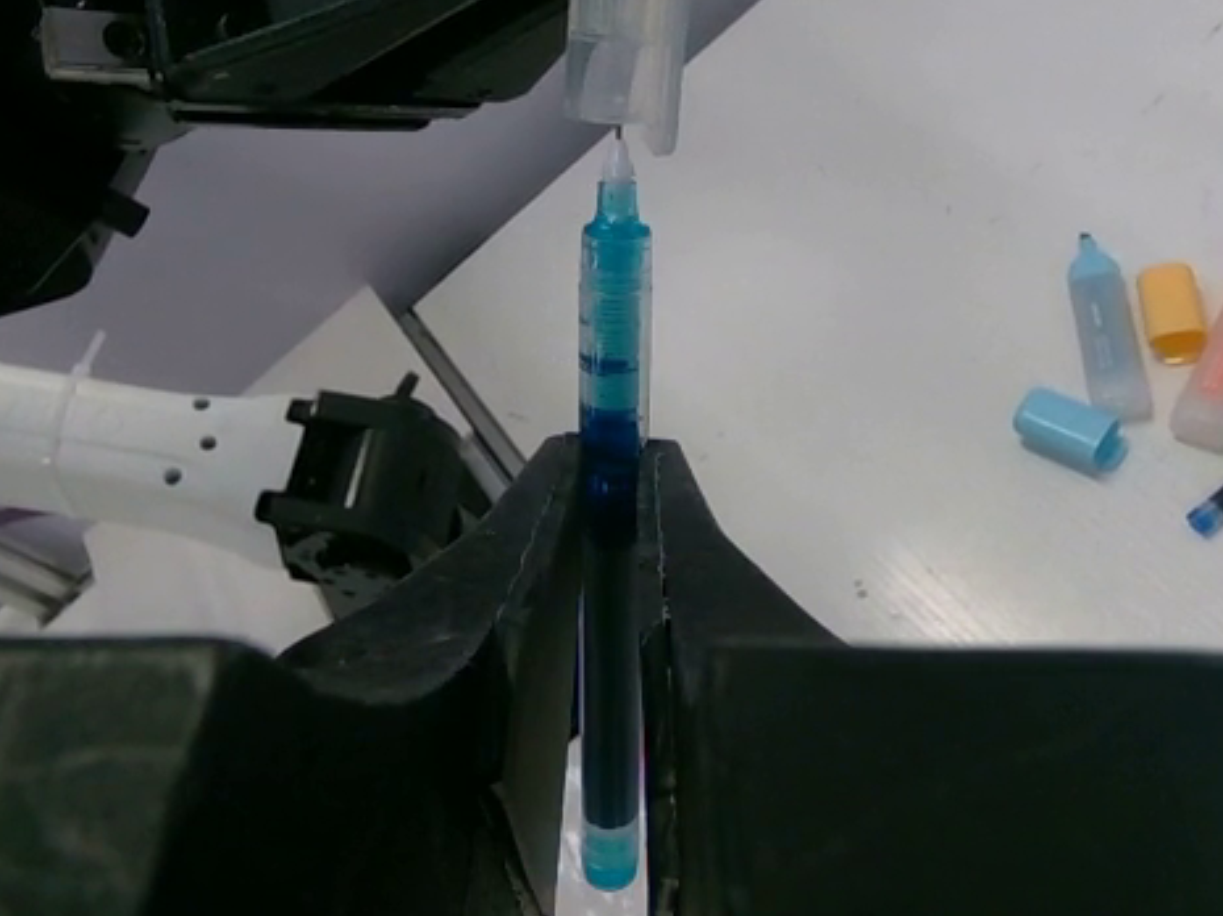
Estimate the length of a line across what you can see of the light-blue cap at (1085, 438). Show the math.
Real size ≈ 4.6 cm
Edges: (1019, 411), (1123, 454)
Size in the image = sqrt((1123 - 1019)^2 + (454 - 411)^2) = 113 px
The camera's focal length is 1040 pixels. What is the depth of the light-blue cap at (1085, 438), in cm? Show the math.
Distance = focal length * real size / size in the image = 1040 * 4.6 / 113 = 42.3 cm
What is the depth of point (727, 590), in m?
0.092
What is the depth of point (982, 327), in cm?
50.6
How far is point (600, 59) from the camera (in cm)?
12.6
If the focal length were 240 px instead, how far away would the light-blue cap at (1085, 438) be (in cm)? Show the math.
Distance = focal length * real size / size in the image = 240 * 4.6 / 113 = 9.8 cm
